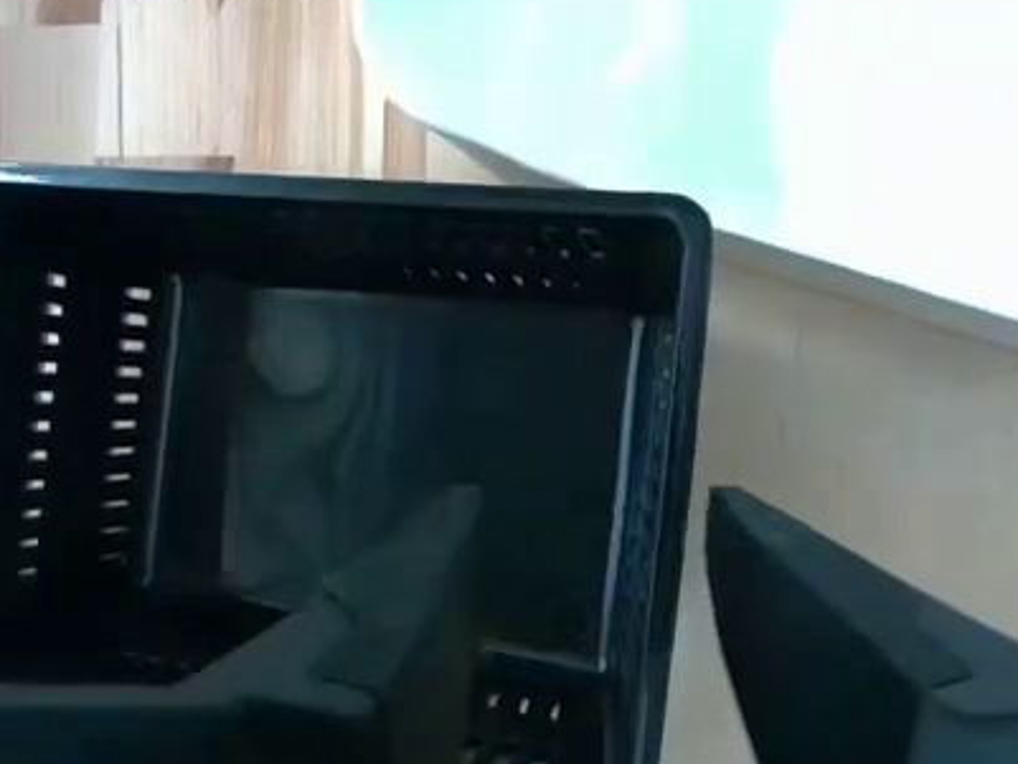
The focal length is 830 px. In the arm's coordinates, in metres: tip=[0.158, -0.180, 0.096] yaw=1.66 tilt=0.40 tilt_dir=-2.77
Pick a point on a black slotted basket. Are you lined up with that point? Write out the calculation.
Black slotted basket: pixel (298, 430)
Where the gripper would land: (620, 473)
Gap right in the picture ≈ -0.085 m
Gap up in the picture ≈ 0.011 m
Picture right, in the arm's axes = (cos(yaw), sin(yaw)) = (cos(1.66), sin(1.66)) = (-0.089, 0.996)
Picture up, in the arm's axes = (-sin(yaw), cos(yaw)) = (-0.996, -0.089)
Move = gap right * picture right + gap up * picture up = -0.085 * (-0.089, 0.996) + 0.011 * (-0.996, -0.089) = (-0.003, -0.086) m
Goal = tip + move = (0.158, -0.180) + (-0.003, -0.086) = (0.155, -0.266) m
Length of the move = sqrt((-0.003)^2 + (-0.086)^2) = 0.086 m
Lined up (within 0.02 m)? 0.086 >= 0.02, so no
